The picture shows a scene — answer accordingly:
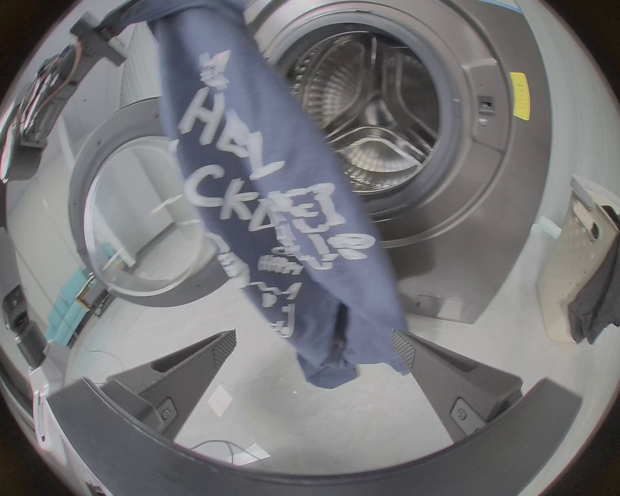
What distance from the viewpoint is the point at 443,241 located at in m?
0.226

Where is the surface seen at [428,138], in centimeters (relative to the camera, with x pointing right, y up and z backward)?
(31.2, 28.7, -34.0)

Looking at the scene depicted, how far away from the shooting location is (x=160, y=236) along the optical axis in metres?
0.274

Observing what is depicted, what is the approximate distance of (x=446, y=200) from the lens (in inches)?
7.49

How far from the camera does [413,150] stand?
1.269 ft

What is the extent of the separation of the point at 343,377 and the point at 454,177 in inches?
17.54

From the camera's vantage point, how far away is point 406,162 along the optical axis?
42.6cm

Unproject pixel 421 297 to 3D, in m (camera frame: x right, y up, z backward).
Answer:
(0.249, -0.114, -0.328)

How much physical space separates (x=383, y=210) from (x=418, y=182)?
0.231ft

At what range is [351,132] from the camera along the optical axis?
17.55 inches

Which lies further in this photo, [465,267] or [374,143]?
[374,143]

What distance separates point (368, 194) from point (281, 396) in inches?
20.61

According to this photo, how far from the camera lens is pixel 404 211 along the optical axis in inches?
9.39

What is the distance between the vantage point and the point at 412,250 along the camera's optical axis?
27.1 cm

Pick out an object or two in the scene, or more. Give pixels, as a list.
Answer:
- hem [336, 361]

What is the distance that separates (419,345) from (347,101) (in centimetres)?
57.1

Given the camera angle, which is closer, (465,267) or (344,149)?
(465,267)

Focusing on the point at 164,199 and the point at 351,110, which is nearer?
the point at 164,199
